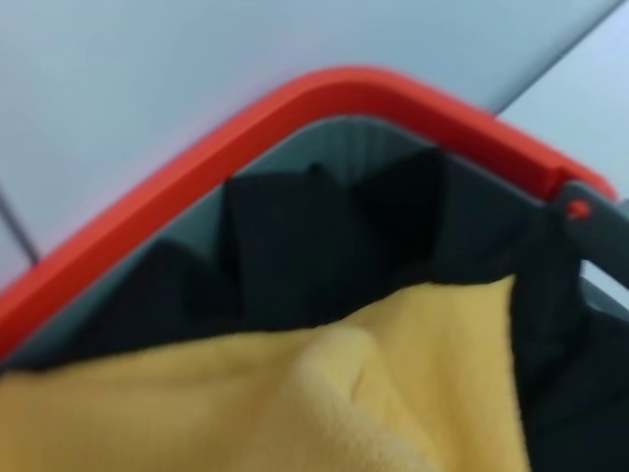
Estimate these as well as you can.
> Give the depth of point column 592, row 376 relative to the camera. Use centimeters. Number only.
32.4
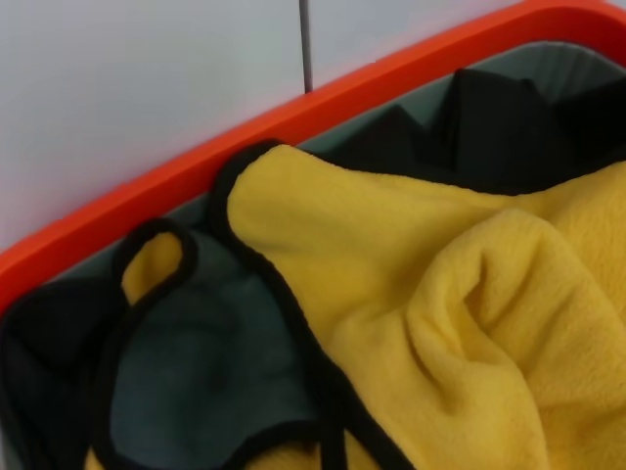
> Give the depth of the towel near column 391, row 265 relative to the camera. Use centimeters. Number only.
26.0
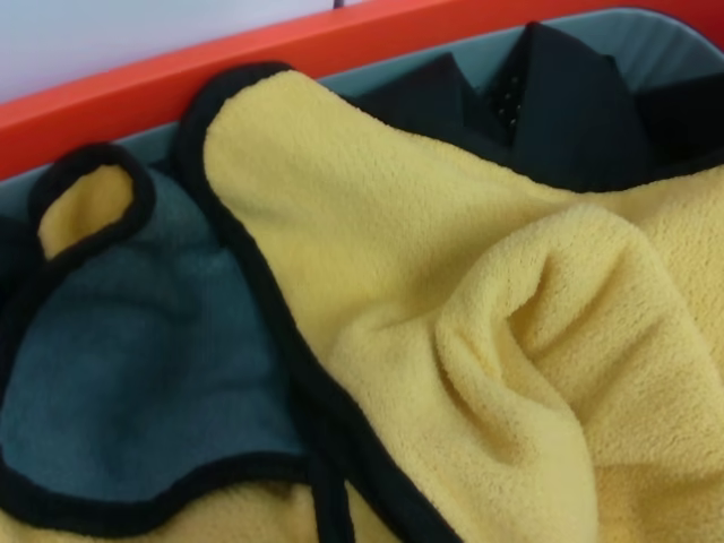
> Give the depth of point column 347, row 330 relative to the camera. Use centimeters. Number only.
19.9
